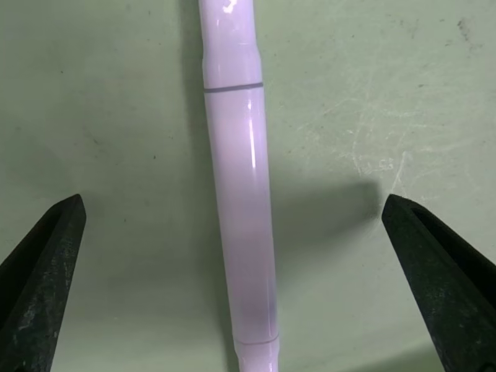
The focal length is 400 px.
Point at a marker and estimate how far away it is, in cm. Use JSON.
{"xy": [241, 205], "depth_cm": 11.5}
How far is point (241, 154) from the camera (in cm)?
10.9
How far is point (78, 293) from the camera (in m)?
0.14
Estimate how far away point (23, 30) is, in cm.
10.9
